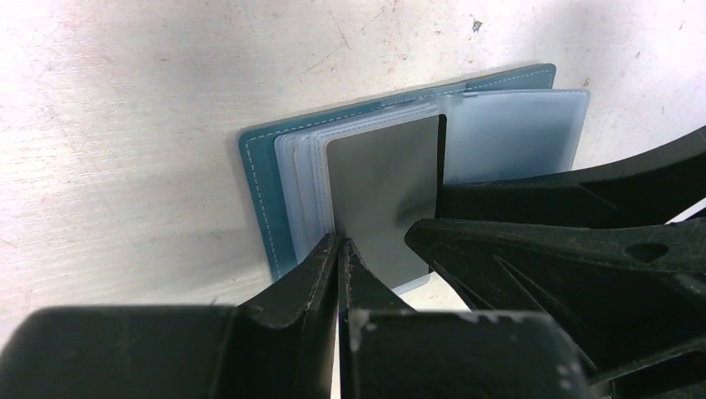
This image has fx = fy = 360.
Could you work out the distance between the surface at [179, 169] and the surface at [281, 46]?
2.2 inches
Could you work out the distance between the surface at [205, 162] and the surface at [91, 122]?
1.4 inches
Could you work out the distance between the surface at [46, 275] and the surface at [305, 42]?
4.7 inches
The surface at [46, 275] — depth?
4.7 inches
